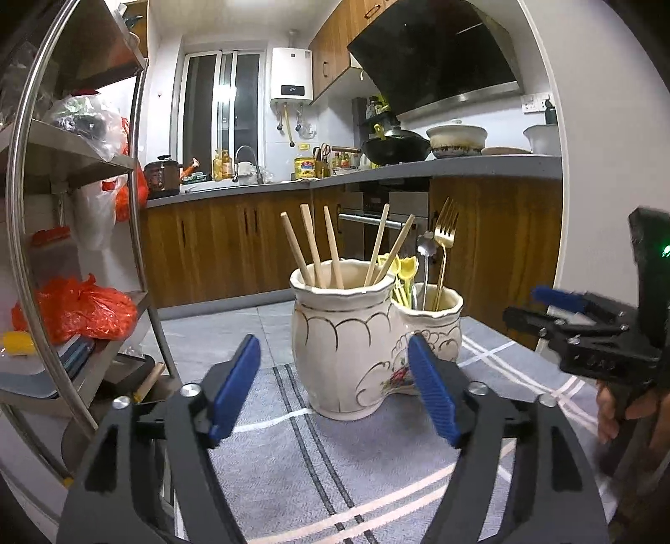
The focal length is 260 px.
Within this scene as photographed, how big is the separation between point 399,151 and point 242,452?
48.24 inches

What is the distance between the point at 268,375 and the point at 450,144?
2.977 ft

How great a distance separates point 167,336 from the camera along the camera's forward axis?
127.0 centimetres

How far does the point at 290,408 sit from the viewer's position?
0.228m

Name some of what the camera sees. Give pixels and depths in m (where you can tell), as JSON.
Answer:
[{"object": "metal shelf rack", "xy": [21, 230]}, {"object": "grey checked cloth", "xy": [376, 469], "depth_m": 0.158}, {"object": "taller jar", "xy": [343, 342], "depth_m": 0.179}]

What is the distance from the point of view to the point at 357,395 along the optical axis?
0.193m

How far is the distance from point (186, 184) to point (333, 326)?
2139 mm

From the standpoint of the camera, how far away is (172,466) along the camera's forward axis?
39mm

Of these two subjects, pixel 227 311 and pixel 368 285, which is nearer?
pixel 368 285

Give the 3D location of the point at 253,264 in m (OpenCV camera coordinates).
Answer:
(-0.504, -0.065, 1.596)

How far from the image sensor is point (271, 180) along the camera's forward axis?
1.994 m

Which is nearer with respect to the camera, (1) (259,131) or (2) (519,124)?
(2) (519,124)

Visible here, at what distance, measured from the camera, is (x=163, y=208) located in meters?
1.276

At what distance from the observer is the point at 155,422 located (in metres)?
0.056

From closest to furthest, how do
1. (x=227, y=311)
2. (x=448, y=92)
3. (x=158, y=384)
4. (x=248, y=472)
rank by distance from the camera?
(x=248, y=472)
(x=158, y=384)
(x=448, y=92)
(x=227, y=311)

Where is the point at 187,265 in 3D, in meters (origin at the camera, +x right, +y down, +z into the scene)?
(-0.904, -0.056, 1.428)

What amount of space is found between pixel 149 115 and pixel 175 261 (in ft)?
4.113

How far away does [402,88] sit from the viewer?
1.156m
